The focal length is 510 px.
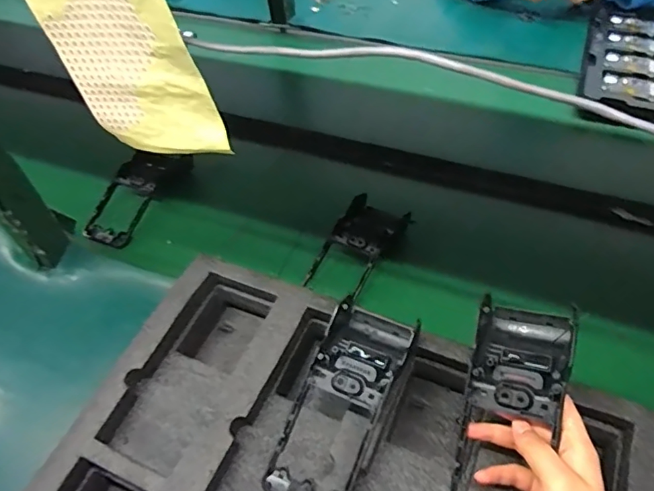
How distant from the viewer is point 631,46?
91.8 centimetres

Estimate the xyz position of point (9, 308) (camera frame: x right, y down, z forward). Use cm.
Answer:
(-39.5, 7.9, 66.1)

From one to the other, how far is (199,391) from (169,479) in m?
0.088

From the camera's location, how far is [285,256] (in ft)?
2.231

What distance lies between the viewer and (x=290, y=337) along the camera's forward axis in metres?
0.499

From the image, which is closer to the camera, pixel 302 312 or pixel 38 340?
pixel 302 312

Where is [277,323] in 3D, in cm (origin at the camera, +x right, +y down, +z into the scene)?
(-4.9, 7.8, 50.7)

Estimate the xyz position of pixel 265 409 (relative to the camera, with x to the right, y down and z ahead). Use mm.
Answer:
(-58, 155, 484)

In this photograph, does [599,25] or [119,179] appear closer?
[119,179]

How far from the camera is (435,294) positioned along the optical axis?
2.045ft

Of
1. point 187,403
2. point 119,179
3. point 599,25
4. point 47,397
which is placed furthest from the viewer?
point 599,25

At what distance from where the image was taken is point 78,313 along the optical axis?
0.657m

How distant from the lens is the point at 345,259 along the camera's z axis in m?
0.659

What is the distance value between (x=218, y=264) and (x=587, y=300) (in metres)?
0.504

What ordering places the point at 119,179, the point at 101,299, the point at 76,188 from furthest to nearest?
the point at 76,188
the point at 119,179
the point at 101,299

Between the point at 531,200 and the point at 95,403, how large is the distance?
598mm

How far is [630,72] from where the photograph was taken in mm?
858

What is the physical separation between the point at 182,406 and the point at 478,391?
279 millimetres

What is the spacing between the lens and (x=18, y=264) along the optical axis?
70.1cm

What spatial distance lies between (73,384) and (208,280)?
0.212 metres

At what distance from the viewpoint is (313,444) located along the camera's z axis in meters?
0.463

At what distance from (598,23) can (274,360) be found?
950mm

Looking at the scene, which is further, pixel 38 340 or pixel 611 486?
pixel 38 340
